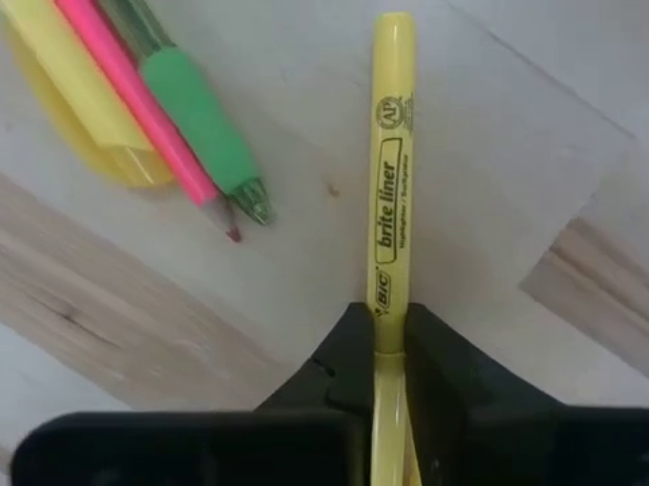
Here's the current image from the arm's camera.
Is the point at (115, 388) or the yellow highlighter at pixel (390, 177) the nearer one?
yellow highlighter at pixel (390, 177)

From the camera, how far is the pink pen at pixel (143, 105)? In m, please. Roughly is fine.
0.10

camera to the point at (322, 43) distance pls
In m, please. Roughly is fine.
0.10

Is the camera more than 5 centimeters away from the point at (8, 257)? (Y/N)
Y.

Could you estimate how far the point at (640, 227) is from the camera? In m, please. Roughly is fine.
0.10

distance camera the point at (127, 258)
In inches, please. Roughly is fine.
5

